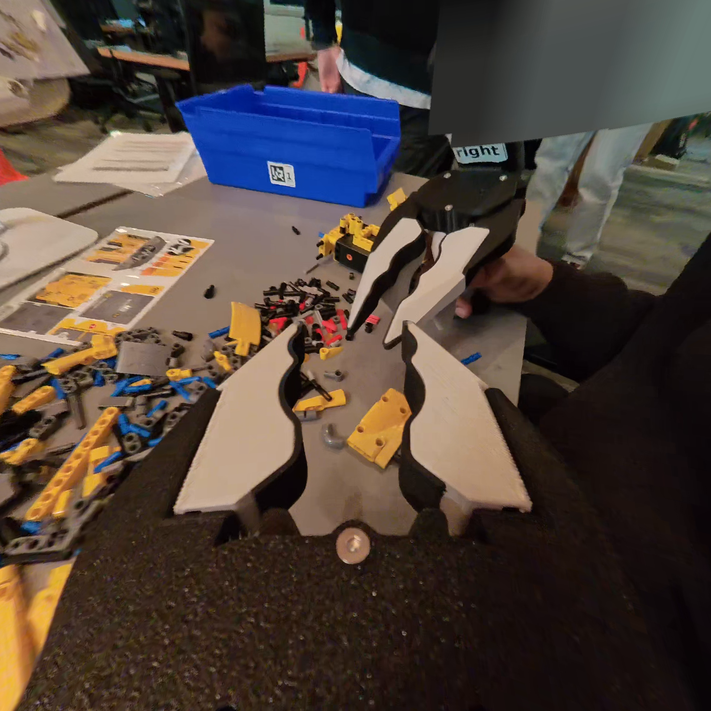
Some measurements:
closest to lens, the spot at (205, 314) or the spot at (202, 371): spot at (202, 371)
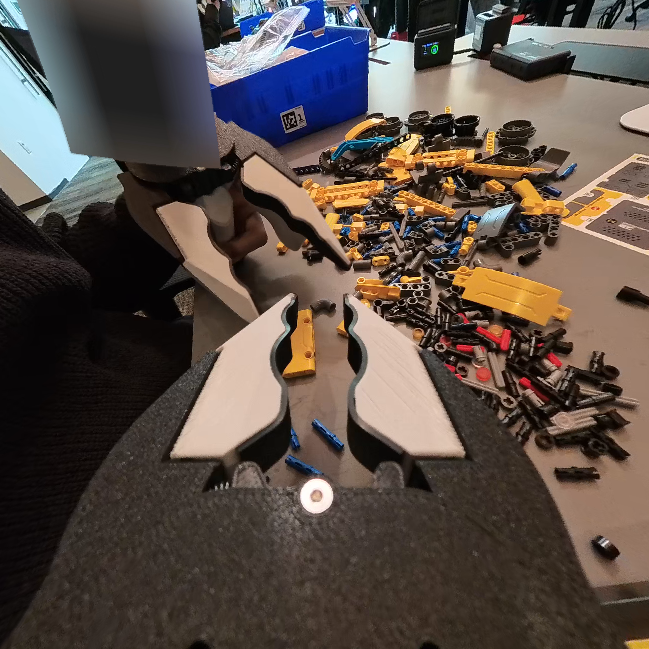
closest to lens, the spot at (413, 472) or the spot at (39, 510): spot at (413, 472)
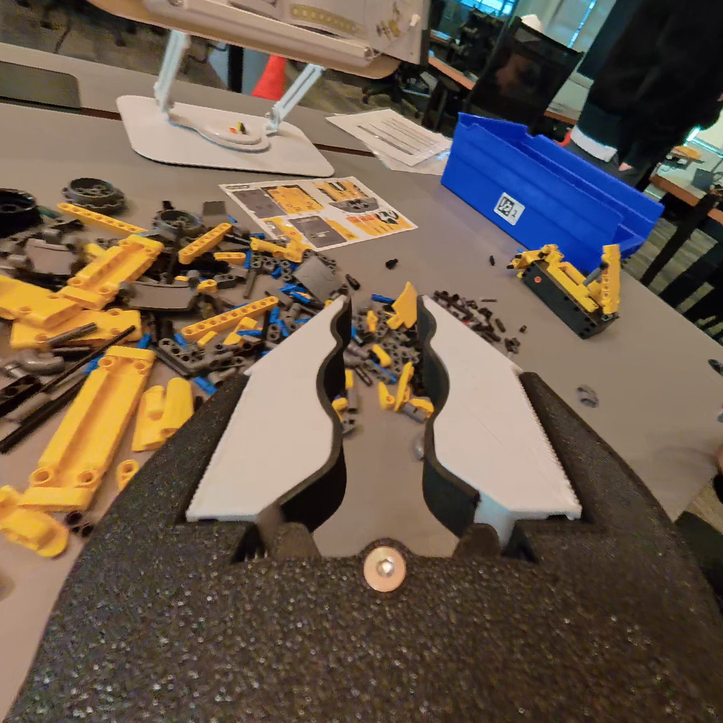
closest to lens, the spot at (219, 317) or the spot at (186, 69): spot at (219, 317)
